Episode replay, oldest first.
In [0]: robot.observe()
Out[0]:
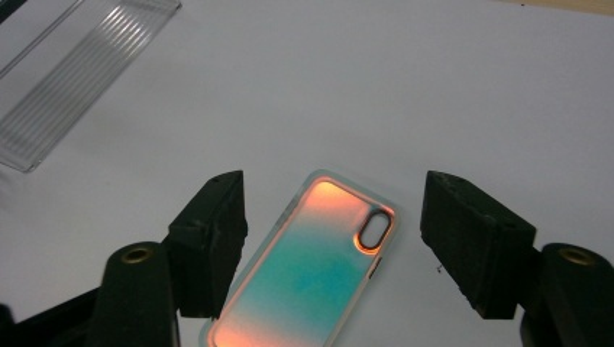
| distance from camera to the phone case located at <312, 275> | 0.21m. |
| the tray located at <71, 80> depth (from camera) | 0.35m. |
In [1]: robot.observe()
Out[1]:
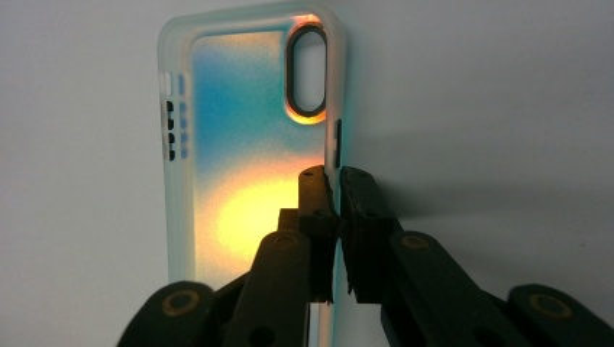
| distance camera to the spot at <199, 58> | 0.13m. |
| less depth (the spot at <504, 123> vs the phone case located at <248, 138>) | The spot at <504, 123>. |
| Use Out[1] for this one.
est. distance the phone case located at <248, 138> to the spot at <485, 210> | 0.09m. |
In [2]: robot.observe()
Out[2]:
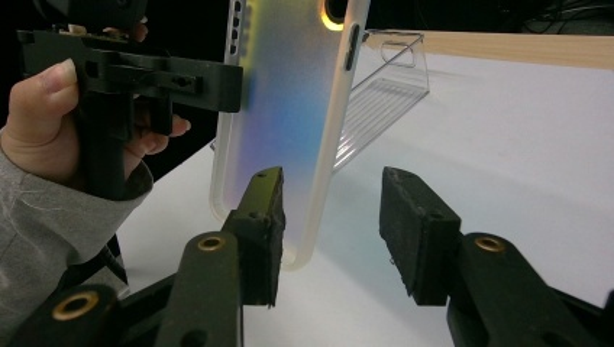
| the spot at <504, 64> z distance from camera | 0.37m. |
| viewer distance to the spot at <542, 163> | 0.26m. |
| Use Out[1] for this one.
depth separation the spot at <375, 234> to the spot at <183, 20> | 0.06m. |
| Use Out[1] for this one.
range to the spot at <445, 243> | 0.10m. |
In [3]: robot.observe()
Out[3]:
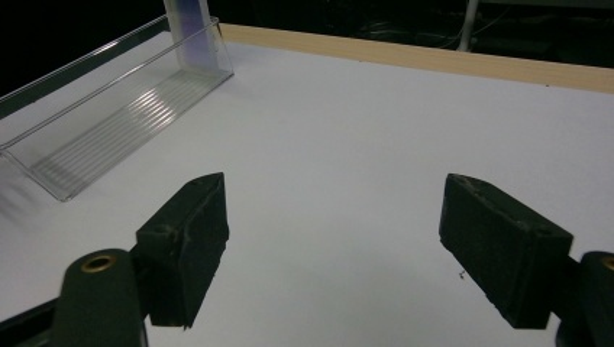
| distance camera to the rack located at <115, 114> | 0.40m. |
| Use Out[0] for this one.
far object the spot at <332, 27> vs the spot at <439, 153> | The spot at <332, 27>. |
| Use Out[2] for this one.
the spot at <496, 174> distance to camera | 0.27m. |
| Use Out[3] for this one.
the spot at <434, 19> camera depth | 1.75m. |
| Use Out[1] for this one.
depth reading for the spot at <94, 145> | 0.16m. |
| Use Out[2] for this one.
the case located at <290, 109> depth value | 0.15m. |
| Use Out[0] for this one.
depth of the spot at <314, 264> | 0.21m. |
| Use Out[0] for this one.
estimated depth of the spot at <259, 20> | 0.34m. |
